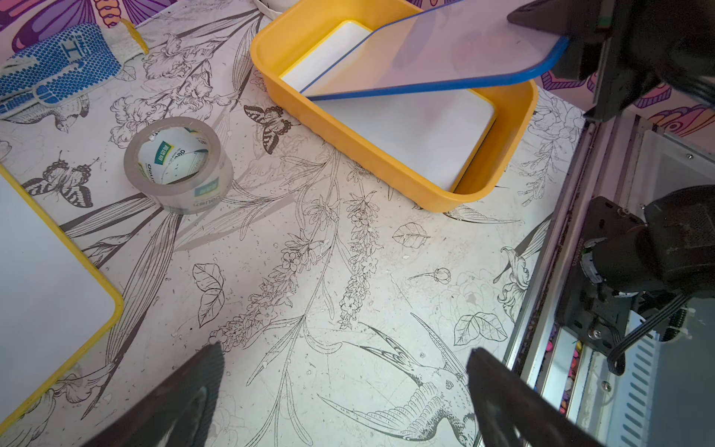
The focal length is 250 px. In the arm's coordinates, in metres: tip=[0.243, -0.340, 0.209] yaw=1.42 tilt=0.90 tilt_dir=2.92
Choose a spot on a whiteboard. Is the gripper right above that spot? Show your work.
Whiteboard: pixel (60, 304)
Spot straight below the gripper: (330, 347)
Gap right in the picture ≈ -0.287 m
Gap up in the picture ≈ 0.040 m
Picture right, in the arm's axes = (cos(yaw), sin(yaw)) = (cos(1.42), sin(1.42)) = (0.150, 0.989)
Picture up, in the arm's axes = (-sin(yaw), cos(yaw)) = (-0.989, 0.150)
Move = gap right × picture right + gap up × picture up = -0.287 × (0.150, 0.989) + 0.040 × (-0.989, 0.150) = (-0.083, -0.278) m
Target = tip + move = (0.243, -0.340) + (-0.083, -0.278) = (0.160, -0.618) m
Length of the move = √((-0.083)² + (-0.278)²) = 0.290 m
Lined up (within 0.02 m)? 0.290 ≥ 0.02, so no
